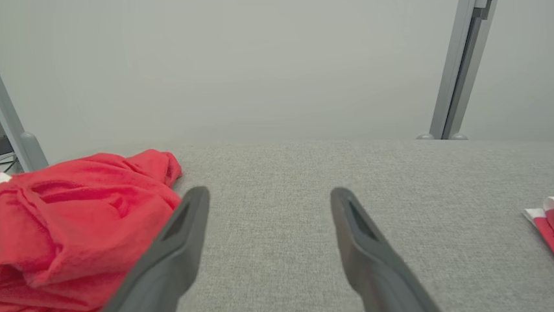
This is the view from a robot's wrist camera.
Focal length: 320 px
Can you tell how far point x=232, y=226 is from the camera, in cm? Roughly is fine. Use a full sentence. The camera sees point x=232, y=226 at a depth of 26cm.
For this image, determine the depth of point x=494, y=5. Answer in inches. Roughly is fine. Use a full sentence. From the lens, point x=494, y=5 is about 22in away.
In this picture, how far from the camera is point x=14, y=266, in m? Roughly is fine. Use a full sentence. The distance from the camera to point x=14, y=266 is 0.15m.
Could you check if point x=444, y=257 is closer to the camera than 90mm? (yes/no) no
